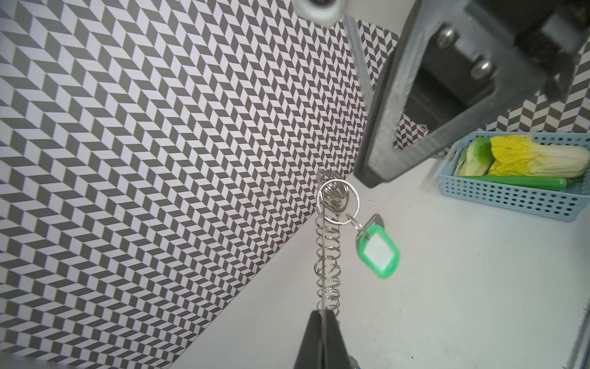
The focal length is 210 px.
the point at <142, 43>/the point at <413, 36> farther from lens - The point at <142, 43>.
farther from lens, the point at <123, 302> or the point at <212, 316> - The point at <212, 316>.
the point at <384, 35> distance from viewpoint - 24 inches.
